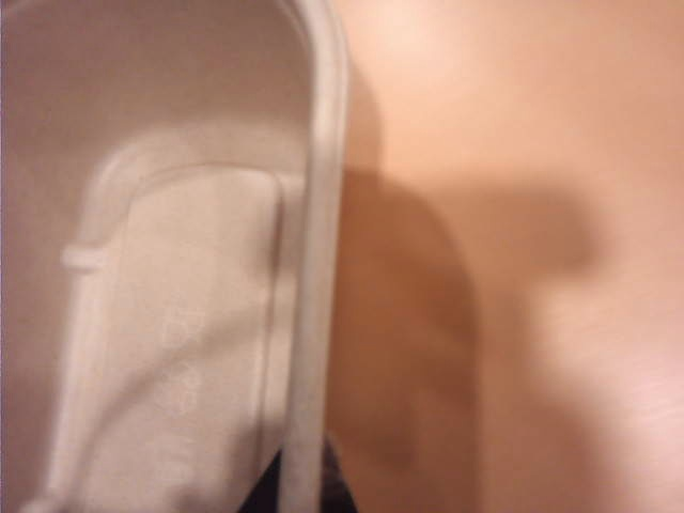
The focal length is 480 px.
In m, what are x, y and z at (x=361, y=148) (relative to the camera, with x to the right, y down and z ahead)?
(0.004, -0.028, 0.127)

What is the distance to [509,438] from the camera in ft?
0.35

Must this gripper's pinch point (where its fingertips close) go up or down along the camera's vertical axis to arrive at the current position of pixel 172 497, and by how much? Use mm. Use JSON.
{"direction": "down", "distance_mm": 22}

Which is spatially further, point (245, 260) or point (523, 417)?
point (245, 260)

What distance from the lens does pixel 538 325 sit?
10.7 centimetres

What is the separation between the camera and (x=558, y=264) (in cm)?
10.7

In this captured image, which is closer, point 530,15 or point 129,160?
point 530,15

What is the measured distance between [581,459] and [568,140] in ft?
0.22

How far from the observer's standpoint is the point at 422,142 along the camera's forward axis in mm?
121

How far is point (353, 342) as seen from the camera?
4.77 inches

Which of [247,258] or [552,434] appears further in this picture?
[247,258]

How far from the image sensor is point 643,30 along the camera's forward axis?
0.11 m

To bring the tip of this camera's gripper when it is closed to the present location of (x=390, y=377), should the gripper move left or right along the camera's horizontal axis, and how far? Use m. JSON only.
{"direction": "right", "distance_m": 0.019}

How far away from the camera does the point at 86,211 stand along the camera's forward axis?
0.14m

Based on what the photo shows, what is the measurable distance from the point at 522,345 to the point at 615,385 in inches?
0.75

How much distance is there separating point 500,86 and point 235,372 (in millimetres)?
95

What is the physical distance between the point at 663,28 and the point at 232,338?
0.12m

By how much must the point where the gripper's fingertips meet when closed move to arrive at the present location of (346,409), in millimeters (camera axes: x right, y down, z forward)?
(9, 1, 24)

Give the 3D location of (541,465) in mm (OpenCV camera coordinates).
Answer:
(41, 45, 103)

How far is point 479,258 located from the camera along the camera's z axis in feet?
0.37

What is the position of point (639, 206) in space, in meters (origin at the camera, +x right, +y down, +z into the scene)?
(0.061, -0.010, 0.102)

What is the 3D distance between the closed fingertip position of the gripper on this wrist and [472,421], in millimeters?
39

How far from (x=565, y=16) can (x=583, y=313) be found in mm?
68

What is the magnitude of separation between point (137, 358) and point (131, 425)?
0.02m

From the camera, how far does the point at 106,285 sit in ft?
0.44
